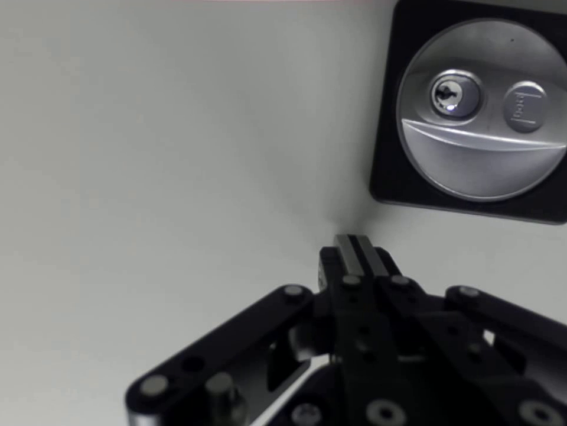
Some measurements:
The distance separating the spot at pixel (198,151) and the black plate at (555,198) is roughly 15.6 cm.
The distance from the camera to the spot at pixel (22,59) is 17.1 cm.
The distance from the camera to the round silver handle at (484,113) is 16.6 cm.
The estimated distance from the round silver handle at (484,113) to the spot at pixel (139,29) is 14.7 cm.
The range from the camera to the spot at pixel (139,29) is 17.0 cm.
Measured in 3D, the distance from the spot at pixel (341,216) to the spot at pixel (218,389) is 11.2 cm.
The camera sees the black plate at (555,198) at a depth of 17.8 cm.
